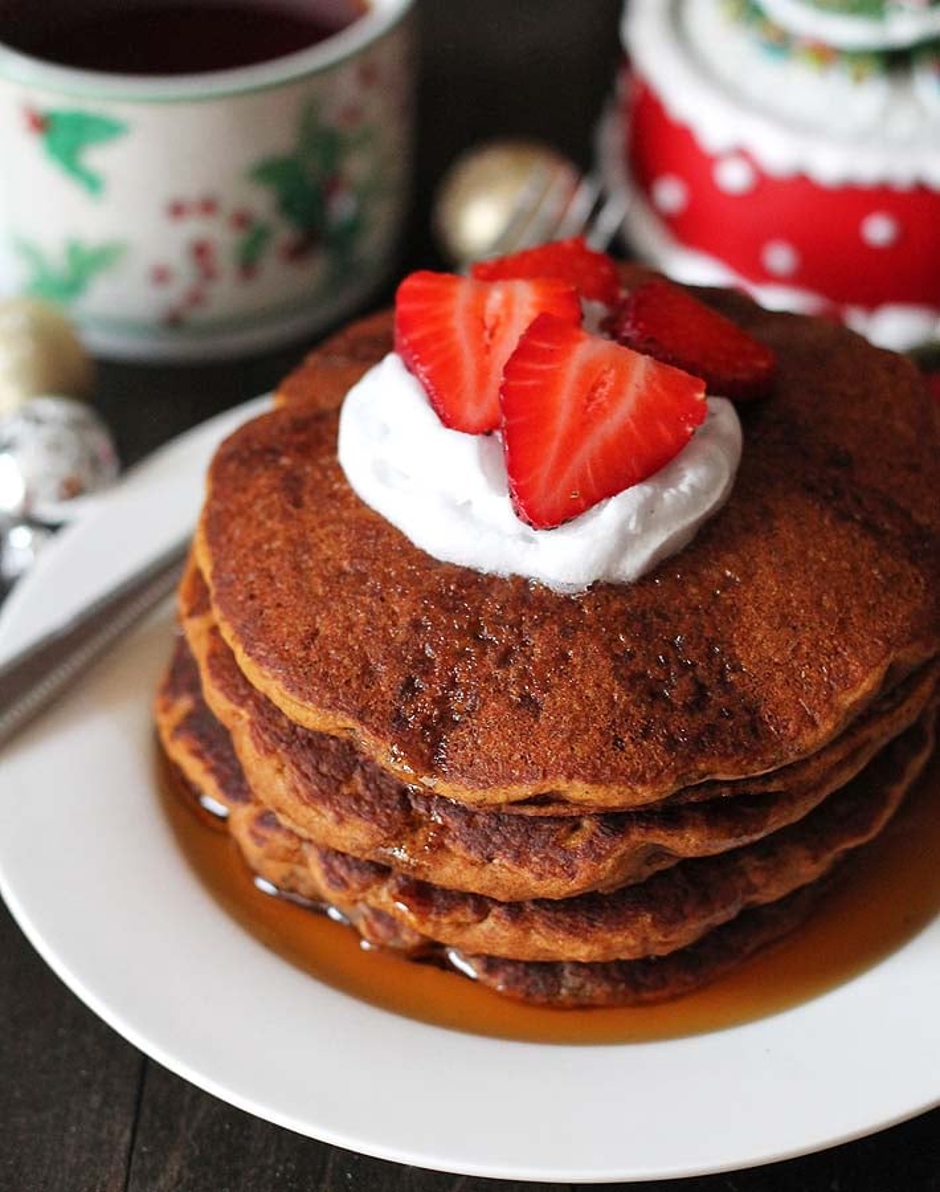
### Quick one: depth of the surface at (830,997)?
A. 0.05 m
B. 0.09 m
C. 0.31 m
D. 0.17 m
C

### Camera-to-sliced strawberry seen at (588,419) range?
A. 0.20 m
B. 0.13 m
C. 0.31 m
C

### quick q: the whipped cream dollop seen at (478,499) farther from cam than the fork seen at (562,213)?
A. No
B. Yes
A

### How far is the surface at (274,427) from me, looking through this camera?
A. 0.19 m
B. 0.63 m
C. 0.34 m
C

### Give me the range from the camera to the surface at (440,672).
A. 0.53 m
B. 0.31 m
C. 0.18 m
B

### What's the depth of the surface at (515,942) in this frame?
A. 0.18 m
B. 1.02 m
C. 0.57 m
D. 0.32 m
D

